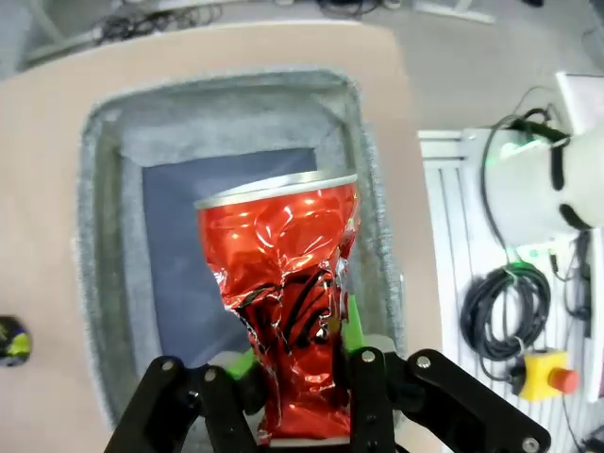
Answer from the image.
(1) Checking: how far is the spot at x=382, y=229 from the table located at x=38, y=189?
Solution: approximately 34.5cm
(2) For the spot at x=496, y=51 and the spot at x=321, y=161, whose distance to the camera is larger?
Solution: the spot at x=496, y=51
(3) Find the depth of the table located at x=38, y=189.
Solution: approximately 28.7cm
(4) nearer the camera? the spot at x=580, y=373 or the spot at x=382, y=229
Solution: the spot at x=382, y=229
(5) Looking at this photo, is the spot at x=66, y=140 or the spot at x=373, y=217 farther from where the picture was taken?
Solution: the spot at x=66, y=140
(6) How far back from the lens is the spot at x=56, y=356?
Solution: approximately 27.0cm
